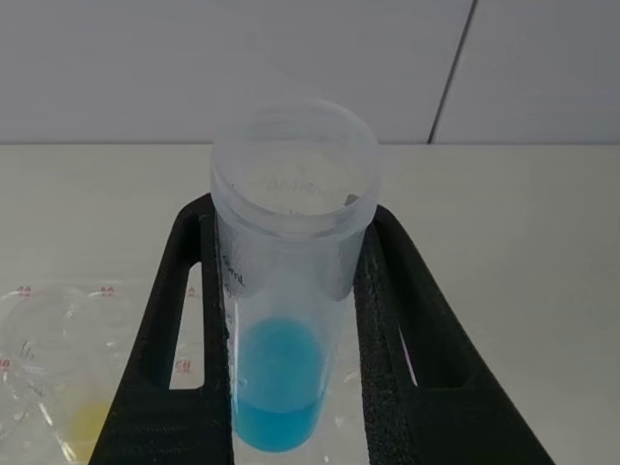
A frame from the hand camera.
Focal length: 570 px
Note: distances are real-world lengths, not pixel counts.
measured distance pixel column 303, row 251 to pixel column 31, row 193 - 34 centimetres.
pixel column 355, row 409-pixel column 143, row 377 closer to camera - Pixel column 143, row 377.
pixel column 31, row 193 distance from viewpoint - 38 centimetres.
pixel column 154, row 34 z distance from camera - 35 centimetres.
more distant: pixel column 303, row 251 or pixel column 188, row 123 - Pixel column 188, row 123.
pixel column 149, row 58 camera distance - 37 centimetres.
